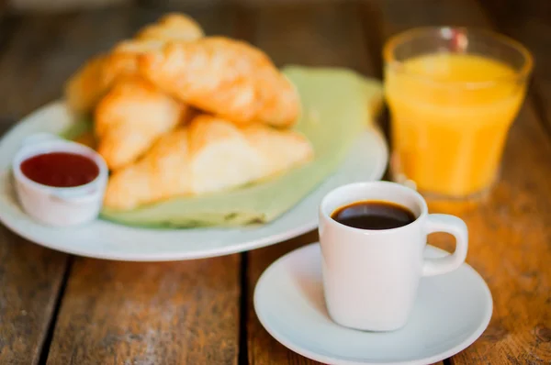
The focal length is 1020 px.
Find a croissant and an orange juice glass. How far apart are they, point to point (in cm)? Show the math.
Croissant: at (207, 160), depth ≈ 59.6 cm
Orange juice glass: at (451, 106), depth ≈ 61.0 cm
Difference across the image ≈ 14.9 cm
Depth difference = 61.0 - 59.6 = 1.4 cm
Total distance = sqrt(difference across the image^2 + depth difference^2) = sqrt(14.9^2 + 1.4^2) = 15.0 cm
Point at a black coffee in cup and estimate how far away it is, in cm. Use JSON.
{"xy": [374, 215], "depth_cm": 50.1}
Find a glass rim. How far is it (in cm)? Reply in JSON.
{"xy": [464, 29], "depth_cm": 66.3}
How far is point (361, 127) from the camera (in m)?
0.660
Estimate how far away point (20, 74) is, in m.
0.815
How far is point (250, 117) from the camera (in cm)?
62.8
